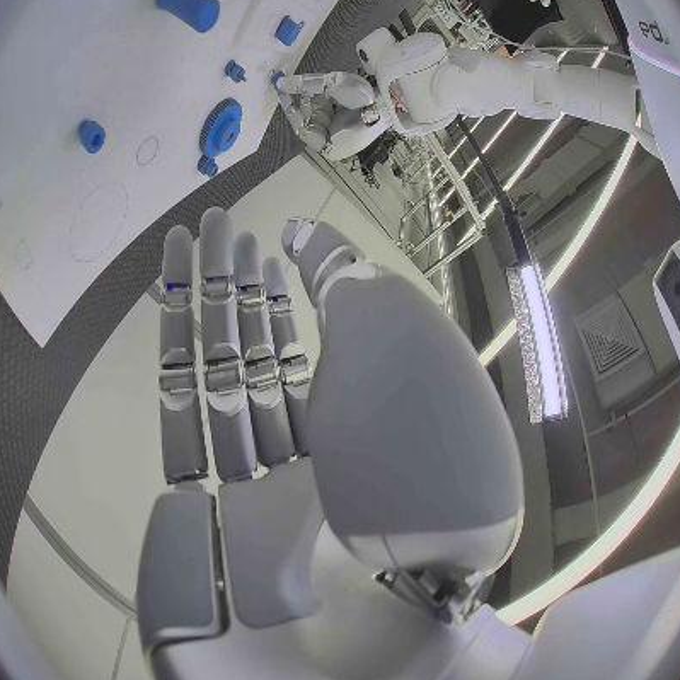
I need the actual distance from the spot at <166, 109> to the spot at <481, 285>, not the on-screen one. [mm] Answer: 2621mm
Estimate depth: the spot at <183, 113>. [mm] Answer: 132mm
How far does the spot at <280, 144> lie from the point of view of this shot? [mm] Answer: 422mm
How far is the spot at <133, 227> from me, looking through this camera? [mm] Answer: 166mm
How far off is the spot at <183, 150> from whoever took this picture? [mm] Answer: 168mm
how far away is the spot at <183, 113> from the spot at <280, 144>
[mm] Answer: 346mm
